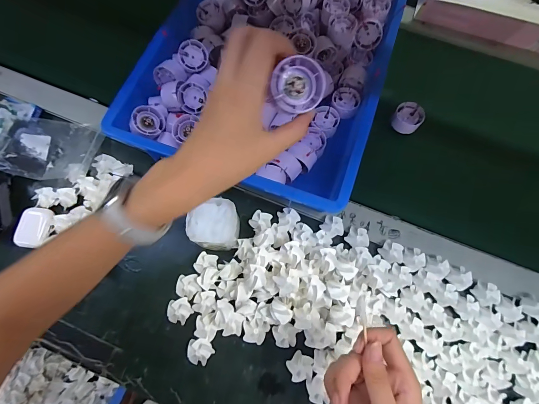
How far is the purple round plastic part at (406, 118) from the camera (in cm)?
49.5
